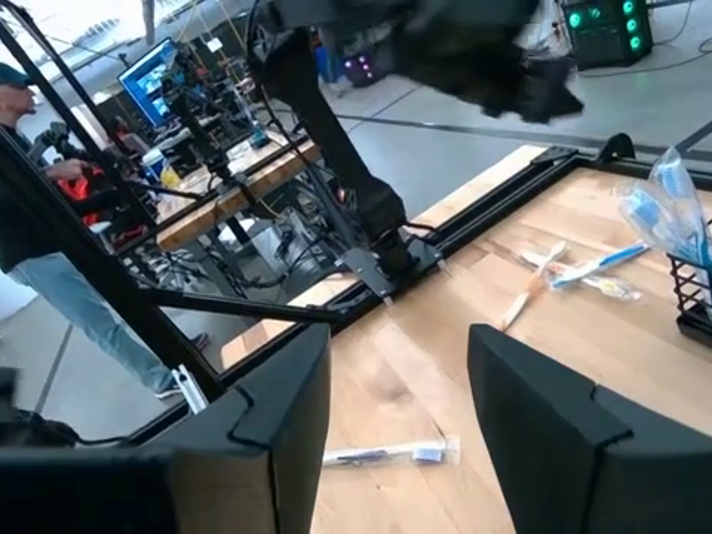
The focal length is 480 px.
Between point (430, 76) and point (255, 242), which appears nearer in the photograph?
point (430, 76)

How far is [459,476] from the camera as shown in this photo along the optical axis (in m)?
0.474

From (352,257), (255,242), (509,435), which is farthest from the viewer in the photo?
(255,242)

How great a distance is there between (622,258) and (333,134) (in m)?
0.423

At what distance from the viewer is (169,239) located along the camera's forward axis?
1.901 metres

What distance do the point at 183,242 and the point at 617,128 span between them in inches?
93.42

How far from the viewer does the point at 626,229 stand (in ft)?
2.126

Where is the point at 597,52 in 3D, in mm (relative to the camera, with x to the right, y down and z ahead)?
(1736, -1542, 3409)

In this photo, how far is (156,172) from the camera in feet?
8.629

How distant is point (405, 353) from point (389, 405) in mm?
88

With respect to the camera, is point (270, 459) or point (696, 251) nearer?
point (270, 459)

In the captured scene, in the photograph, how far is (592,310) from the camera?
56.2 centimetres

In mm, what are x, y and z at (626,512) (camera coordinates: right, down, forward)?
(31, 28, 55)

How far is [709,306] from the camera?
0.431 metres

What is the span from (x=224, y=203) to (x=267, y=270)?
3.418 feet

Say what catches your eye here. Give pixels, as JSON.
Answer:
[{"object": "person", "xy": [9, 229]}]

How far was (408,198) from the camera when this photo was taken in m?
3.217

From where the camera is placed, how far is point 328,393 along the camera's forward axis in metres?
0.100
